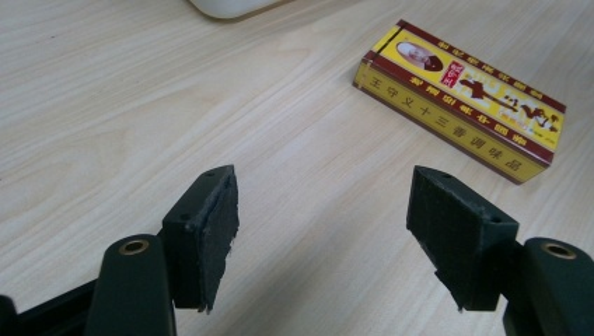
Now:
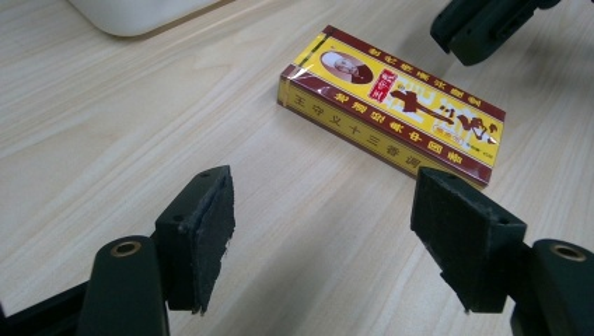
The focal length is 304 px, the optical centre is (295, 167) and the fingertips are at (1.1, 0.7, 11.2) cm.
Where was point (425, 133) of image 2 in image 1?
[492, 117]
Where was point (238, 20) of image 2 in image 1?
[314, 12]
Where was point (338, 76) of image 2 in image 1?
[412, 63]
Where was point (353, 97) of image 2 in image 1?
[426, 81]
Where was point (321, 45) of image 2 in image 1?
[396, 36]
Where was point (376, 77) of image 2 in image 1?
[446, 67]
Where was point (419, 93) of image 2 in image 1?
[485, 83]
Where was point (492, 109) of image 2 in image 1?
[553, 103]
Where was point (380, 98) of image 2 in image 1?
[450, 85]
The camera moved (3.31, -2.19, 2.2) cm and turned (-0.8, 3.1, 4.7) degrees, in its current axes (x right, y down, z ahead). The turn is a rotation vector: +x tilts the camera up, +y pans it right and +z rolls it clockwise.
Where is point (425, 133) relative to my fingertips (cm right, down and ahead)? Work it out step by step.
In image 1: (492, 117)
Lens distortion: small
Without the rotation = (492, 117) rotated by (0.8, -3.1, -4.7) degrees = (465, 99)
Shift in x = 465 - 425 = 40 px
Pixels from centre = 465 - 295 = 170 px
Depth = (focal length * move right - pixels from centre * move ahead) / shift = (304 * 3.31 - 170 * 2.2) / 40 = (1006.24 - 374) / 40 = 632.24 / 40 = 15.8 cm
Right of the camera = (x - centre x) * depth / focal length = (425 - 295) * 15.8 / 304 = 6.8 cm
Down from the camera = (y - centre y) * depth / focal length = (133 - 167) * 15.8 / 304 = -1.8 cm
Offset = (right, down, depth) - fingertips = (6.8, -1.8, 15.8) - (1.1, 0.7, 11.2) = (5.7, -2.5, 4.6) cm
If I closed now, would that point be between the fingertips? no
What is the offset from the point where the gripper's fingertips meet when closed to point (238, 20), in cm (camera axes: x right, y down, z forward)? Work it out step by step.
In image 1: (314, 12)
Lens distortion: small
Without the rotation = (314, 12) rotated by (0.8, -3.1, -4.7) degrees = (285, 6)
Shift in x = 285 - 238 = 47 px
Pixels from centre = 285 - 295 = -10 px
Depth = (focal length * move right - pixels from centre * move ahead) / shift = (304 * 3.31 - (-10) * 2.2) / 47 = (1006.24 - (-22)) / 47 = 1028.24 / 47 = 21.9 cm
Right of the camera = (x - centre x) * depth / focal length = (238 - 295) * 21.9 / 304 = -4.1 cm
Down from the camera = (y - centre y) * depth / focal length = (20 - 167) * 21.9 / 304 = -10.6 cm
Offset = (right, down, depth) - fingertips = (-4.1, -10.6, 21.9) - (1.1, 0.7, 11.2) = (-5.2, -11.3, 10.7) cm
If I closed now, would that point be between the fingertips? no
